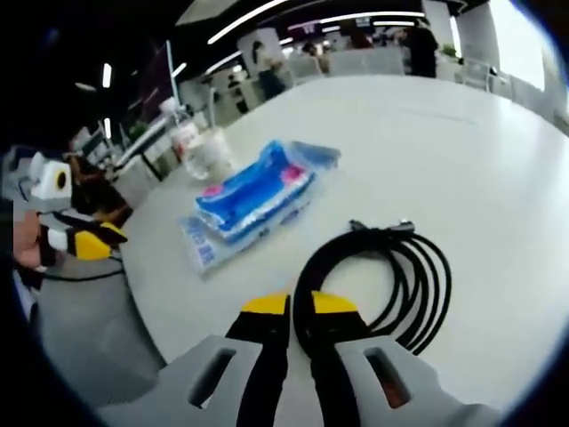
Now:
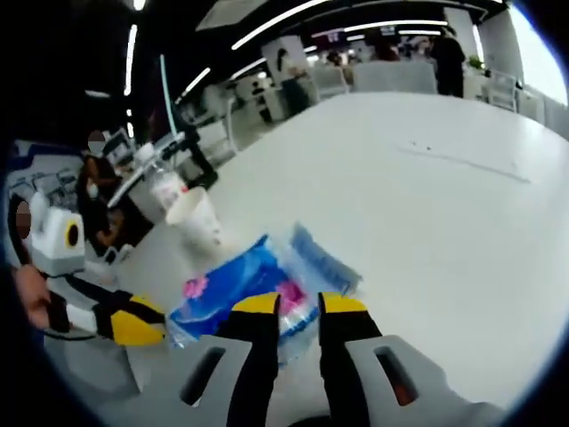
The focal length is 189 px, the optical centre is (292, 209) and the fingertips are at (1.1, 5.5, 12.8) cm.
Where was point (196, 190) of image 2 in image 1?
[209, 131]
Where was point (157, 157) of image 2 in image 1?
[177, 109]
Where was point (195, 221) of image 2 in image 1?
[212, 145]
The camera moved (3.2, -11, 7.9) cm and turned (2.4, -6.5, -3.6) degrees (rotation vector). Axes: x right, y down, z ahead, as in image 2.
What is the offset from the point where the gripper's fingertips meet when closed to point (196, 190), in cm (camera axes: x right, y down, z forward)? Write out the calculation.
Match in image 1: (209, 131)
Lens distortion: too large to triangulate
Depth by eye: about 23.7 cm
Right of the camera: about -13.4 cm
Down from the camera: about -2.6 cm
From the fingertips = (right, down, depth) - fingertips = (-13.4, -2.6, 23.7) - (1.1, 5.5, 12.8) = (-14.5, -8.1, 10.9) cm
Would the fingertips close on that exact spot? no
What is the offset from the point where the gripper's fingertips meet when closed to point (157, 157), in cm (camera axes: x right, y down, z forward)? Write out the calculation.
Match in image 1: (177, 109)
Lens distortion: large, but it has little effect on this depth
Without the rotation = (177, 109) rotated by (-2.4, 6.5, 3.6) degrees = (212, 118)
Parallax in x = 212 - 157 = 55 px
Pixels from centre = 212 - 292 = -80 px
Depth = (focal length * move right - pixels from centre * move ahead) / parallax = (189 * 3.2 - (-80) * 7.9) / 55 = (604.8 - (-632)) / 55 = 1236.8 / 55 = 22.5 cm
Right of the camera: about -20.4 cm
Down from the camera: about -7.8 cm
From the fingertips = (right, down, depth) - fingertips = (-20.4, -7.8, 22.5) - (1.1, 5.5, 12.8) = (-21.5, -13.3, 9.7) cm
Would the fingertips close on that exact spot? no
